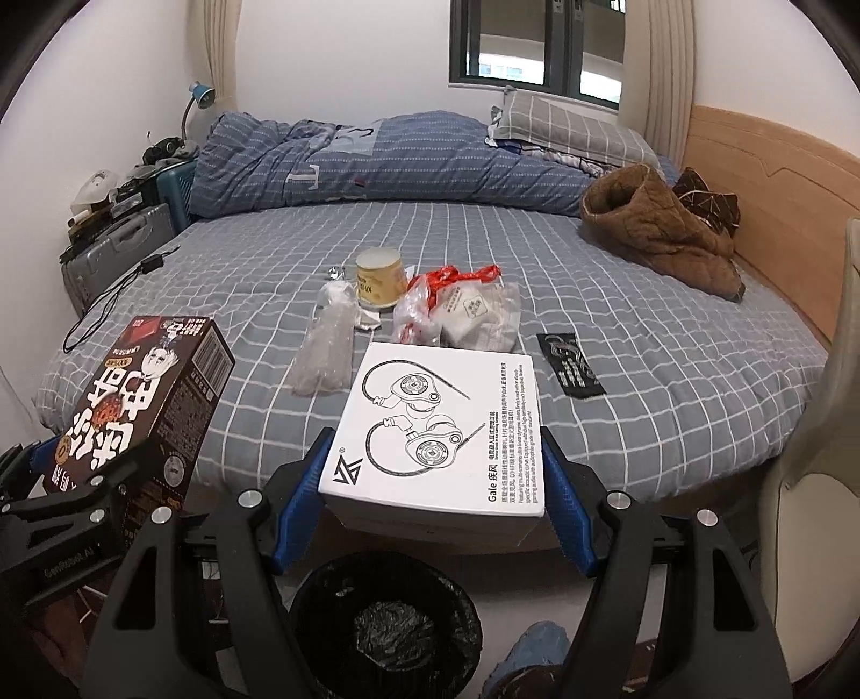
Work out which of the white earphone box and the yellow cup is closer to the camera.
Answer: the white earphone box
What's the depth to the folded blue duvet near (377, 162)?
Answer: 90.2 centimetres
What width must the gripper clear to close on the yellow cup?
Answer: 7.0 centimetres
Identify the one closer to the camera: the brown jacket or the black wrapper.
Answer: the black wrapper
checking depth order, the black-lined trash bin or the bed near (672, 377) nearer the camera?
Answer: the bed
